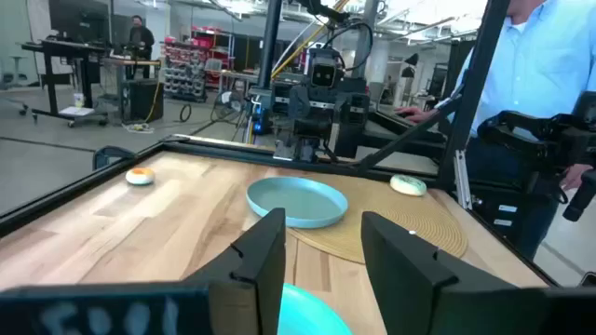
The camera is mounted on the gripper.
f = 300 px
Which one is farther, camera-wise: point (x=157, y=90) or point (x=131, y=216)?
point (x=157, y=90)
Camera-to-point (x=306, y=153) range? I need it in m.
about 0.624 metres
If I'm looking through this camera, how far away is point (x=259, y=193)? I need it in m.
about 0.481 metres
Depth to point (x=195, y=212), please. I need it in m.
about 0.410 metres
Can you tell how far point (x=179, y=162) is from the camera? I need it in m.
about 0.554 metres
